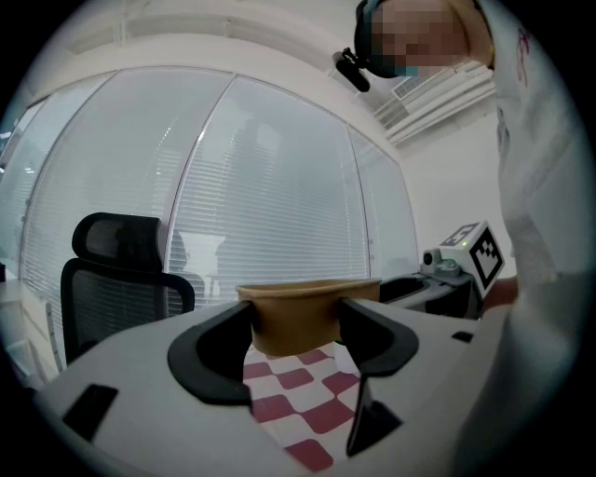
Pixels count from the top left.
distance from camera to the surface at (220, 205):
51 centimetres.
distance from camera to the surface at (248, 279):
52 centimetres.
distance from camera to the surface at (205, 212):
48 centimetres.
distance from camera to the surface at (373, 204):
98 centimetres.
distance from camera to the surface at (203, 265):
45 centimetres.
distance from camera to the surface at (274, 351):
8 centimetres.
